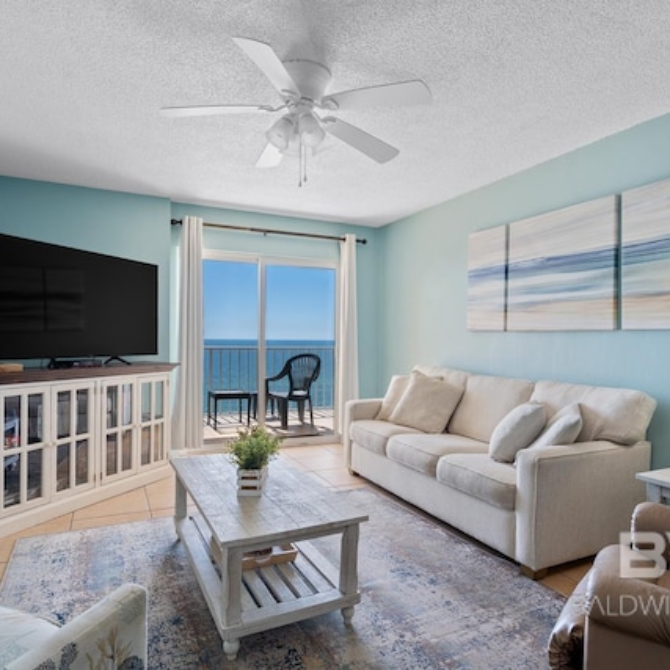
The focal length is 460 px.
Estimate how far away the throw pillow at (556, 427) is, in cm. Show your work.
Edges: (576, 403), (541, 447)
Physical size ≈ 31.3 cm
Apparent size = √((576 − 541)² + (447 − 403)²) = 56 px
Depth = focal length × physical size / apparent size = 460 × 31.3 / 56 = 257.1 cm
